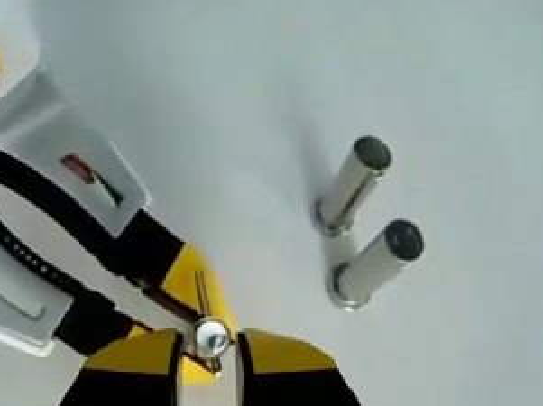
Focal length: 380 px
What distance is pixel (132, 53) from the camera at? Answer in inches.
Roughly 10.6 in
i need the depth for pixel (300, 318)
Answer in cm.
Roughly 19.5 cm
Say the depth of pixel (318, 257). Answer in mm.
Roughly 214 mm
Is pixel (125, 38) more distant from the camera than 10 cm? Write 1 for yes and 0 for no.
1
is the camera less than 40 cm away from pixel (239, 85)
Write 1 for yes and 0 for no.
1
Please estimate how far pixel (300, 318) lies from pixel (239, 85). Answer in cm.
Roughly 16.7 cm
